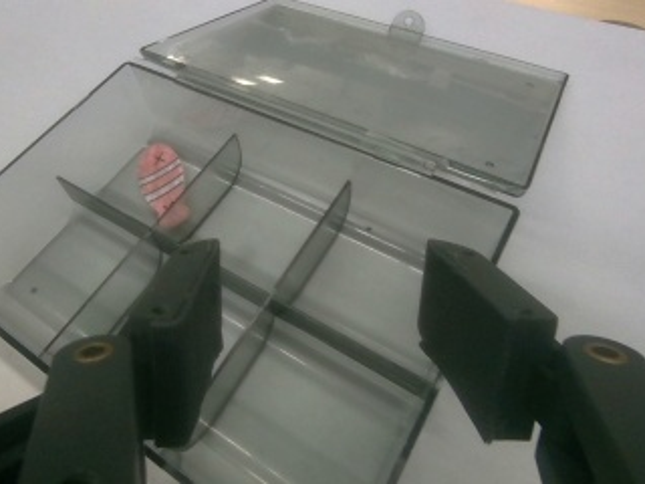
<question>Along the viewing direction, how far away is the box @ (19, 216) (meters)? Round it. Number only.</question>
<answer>0.18</answer>
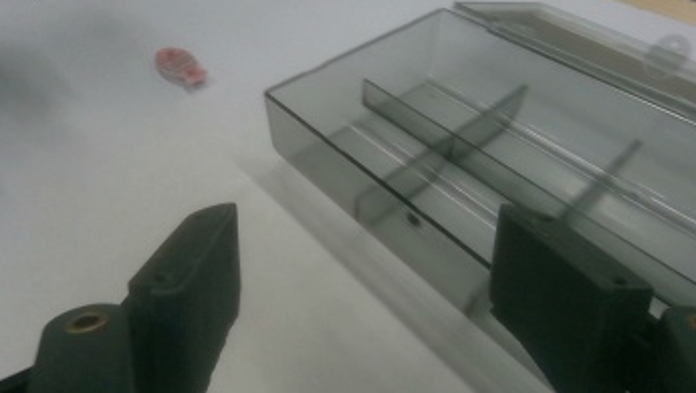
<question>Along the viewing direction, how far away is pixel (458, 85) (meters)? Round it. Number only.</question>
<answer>0.27</answer>
